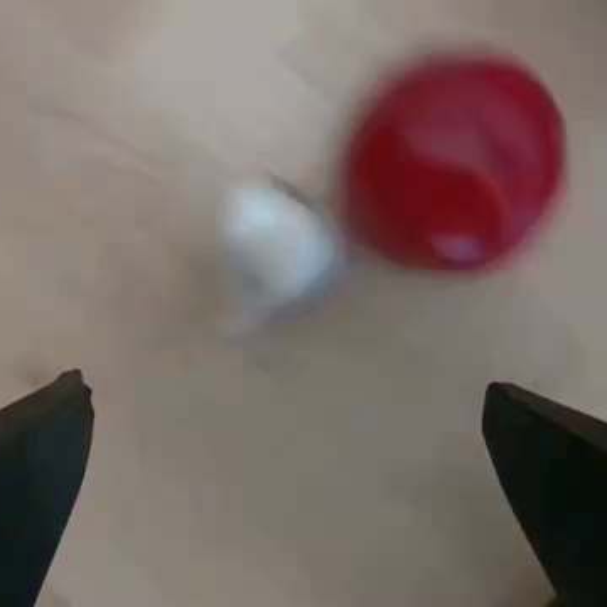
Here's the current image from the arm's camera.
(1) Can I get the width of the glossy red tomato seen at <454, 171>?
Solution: Approximately 6.2 centimeters.
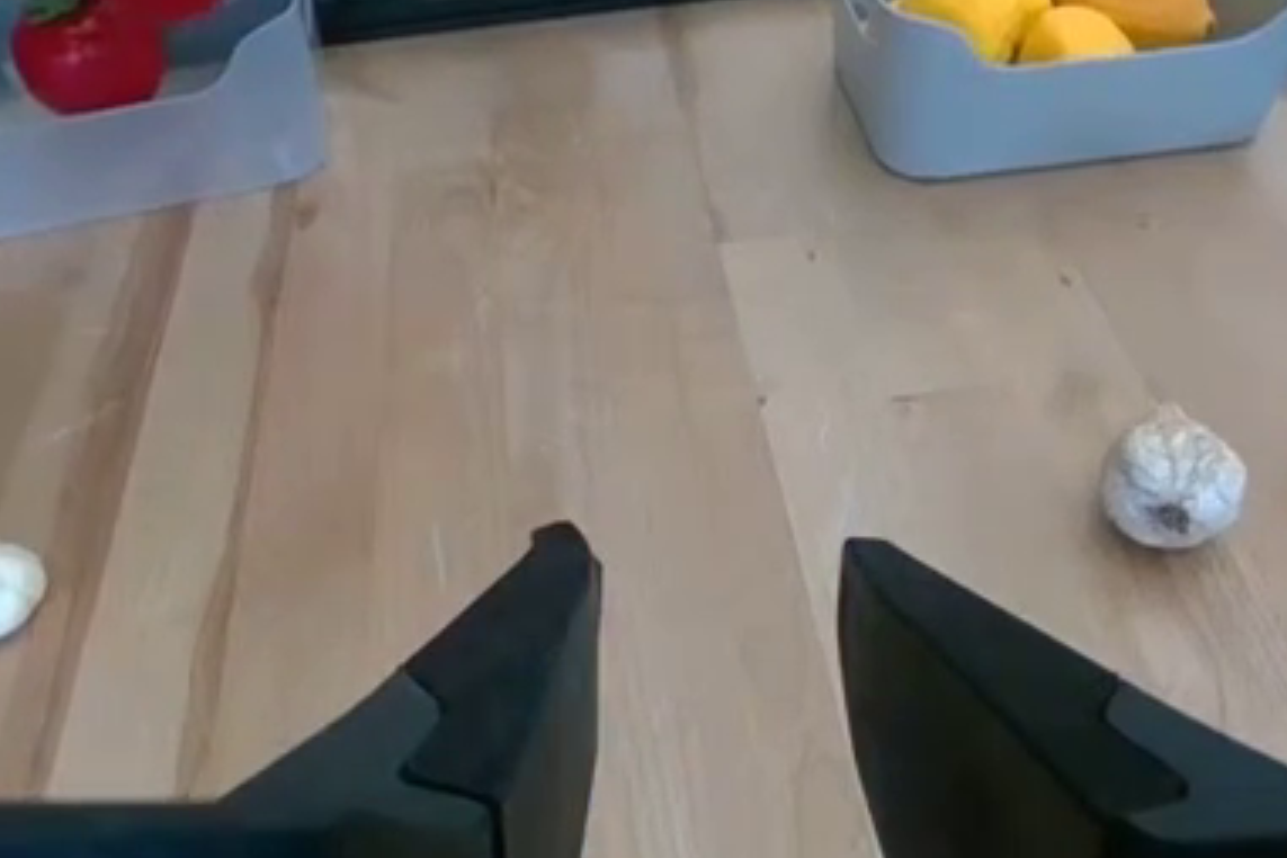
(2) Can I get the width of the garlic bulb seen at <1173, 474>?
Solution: Approximately 3.9 centimeters.
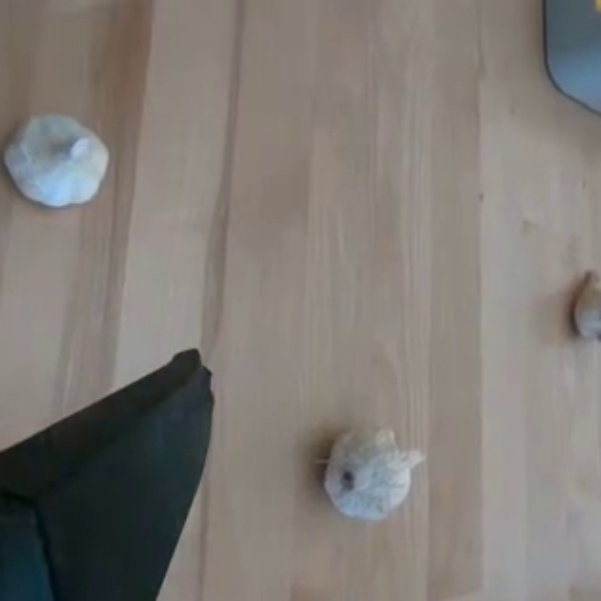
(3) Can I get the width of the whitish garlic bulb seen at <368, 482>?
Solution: Approximately 4.1 centimeters.
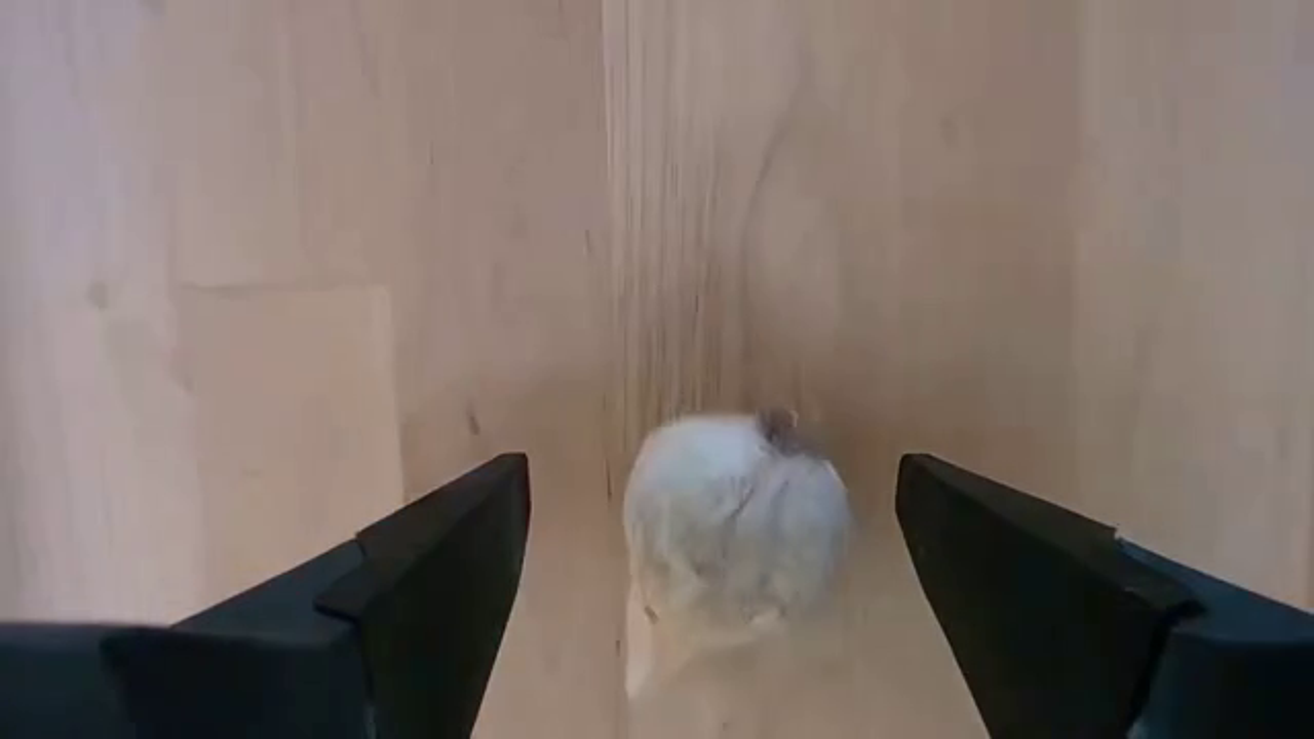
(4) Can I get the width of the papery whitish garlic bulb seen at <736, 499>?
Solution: Approximately 3.4 centimeters.
